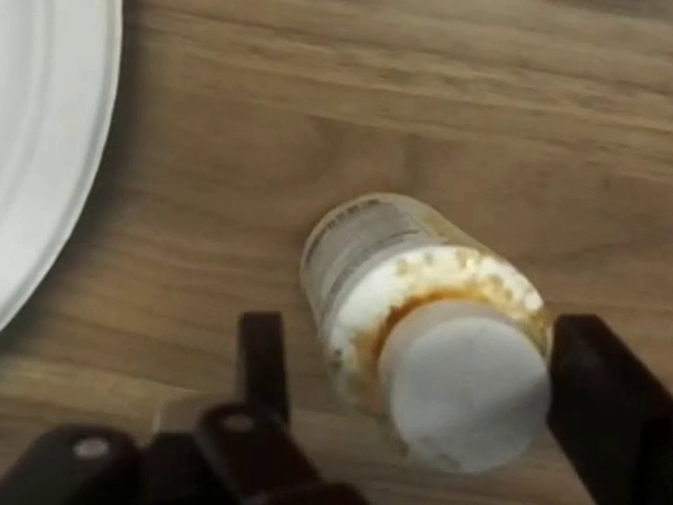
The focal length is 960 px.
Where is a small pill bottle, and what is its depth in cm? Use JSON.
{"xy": [432, 321], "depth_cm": 15.5}
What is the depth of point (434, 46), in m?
0.238
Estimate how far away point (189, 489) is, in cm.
11.8
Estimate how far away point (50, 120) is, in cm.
22.3
